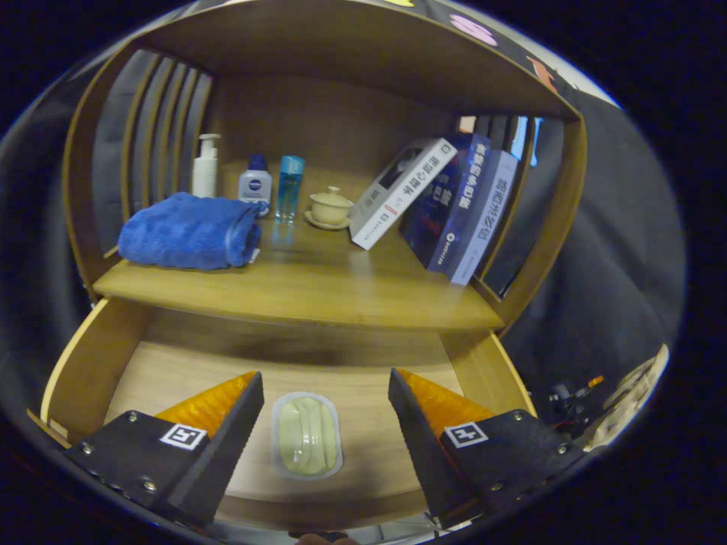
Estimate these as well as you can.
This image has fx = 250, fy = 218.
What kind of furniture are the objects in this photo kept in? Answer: They are in a wooden shelf unit with an open drawer beneath it.
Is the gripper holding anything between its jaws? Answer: No, the jaws are open and not holding anything.
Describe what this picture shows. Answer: A two-jawed gripper reaches toward an open wooden drawer holding a pale green packaged item, below a shelf with a blue towel, bottles, a lidded cup and books.
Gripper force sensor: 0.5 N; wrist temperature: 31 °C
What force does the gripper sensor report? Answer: The gripper force sensor reports 0.5 N.
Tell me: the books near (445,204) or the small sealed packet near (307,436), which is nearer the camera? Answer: The small sealed packet.
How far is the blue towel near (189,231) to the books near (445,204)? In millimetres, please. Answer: About 362 millimetres.
